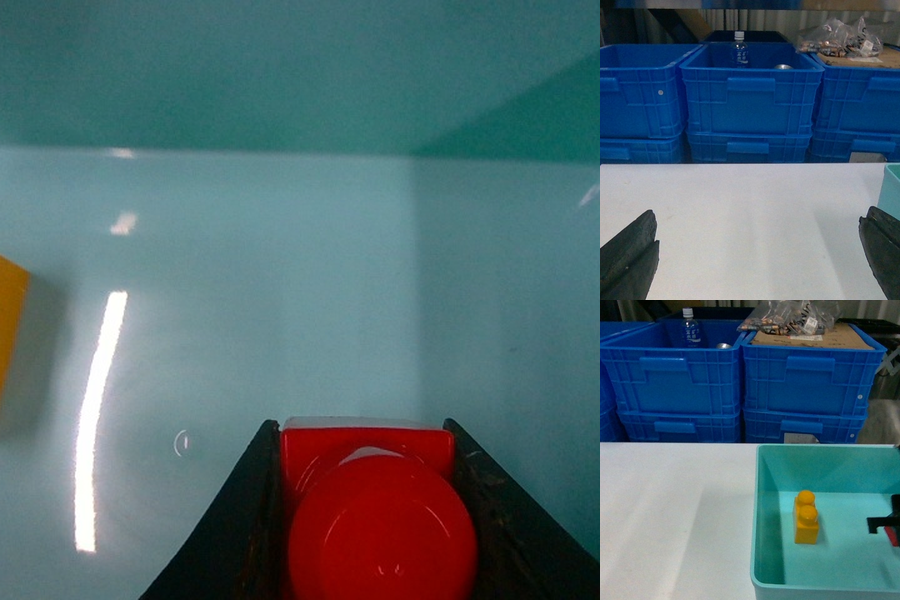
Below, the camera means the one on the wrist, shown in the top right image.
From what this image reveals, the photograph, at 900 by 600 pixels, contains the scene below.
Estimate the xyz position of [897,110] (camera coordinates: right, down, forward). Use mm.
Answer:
(358, -96, 629)

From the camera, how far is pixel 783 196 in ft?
1.648

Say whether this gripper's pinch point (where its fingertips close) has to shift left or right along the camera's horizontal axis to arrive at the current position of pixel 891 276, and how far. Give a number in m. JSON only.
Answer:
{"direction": "right", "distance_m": 0.044}

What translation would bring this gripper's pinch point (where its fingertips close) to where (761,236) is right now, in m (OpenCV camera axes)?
(0.014, 0.116, 0.311)

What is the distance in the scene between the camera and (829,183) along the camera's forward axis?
1.777ft

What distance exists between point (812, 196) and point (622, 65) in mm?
778

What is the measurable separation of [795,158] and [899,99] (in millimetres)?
280

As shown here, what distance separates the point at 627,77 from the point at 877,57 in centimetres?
71.4

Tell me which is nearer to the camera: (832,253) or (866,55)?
(832,253)

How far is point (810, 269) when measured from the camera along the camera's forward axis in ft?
1.173

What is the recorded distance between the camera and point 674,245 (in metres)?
0.387

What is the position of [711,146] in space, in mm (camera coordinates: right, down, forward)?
(-97, -10, 635)

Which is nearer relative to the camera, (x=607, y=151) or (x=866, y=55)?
(x=607, y=151)

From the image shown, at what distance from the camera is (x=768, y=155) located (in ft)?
2.124

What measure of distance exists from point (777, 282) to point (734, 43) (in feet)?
2.403

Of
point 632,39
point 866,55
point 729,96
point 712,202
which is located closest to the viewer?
point 712,202

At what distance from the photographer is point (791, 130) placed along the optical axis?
620 mm

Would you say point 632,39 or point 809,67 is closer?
point 809,67

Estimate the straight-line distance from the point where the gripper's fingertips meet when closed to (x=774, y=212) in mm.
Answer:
376

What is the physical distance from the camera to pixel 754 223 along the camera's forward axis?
0.435m

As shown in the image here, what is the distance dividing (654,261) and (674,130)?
1.628ft

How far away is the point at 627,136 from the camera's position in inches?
22.64

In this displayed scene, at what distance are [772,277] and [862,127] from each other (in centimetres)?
46.4

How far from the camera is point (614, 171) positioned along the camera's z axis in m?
0.554

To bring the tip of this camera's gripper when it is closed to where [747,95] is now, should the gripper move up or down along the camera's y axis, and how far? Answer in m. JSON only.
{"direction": "up", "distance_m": 0.147}

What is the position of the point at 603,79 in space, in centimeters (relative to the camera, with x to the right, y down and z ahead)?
(-29.6, -14.2, 49.9)

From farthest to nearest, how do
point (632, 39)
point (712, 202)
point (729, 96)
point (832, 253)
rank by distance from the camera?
point (632, 39) → point (729, 96) → point (712, 202) → point (832, 253)
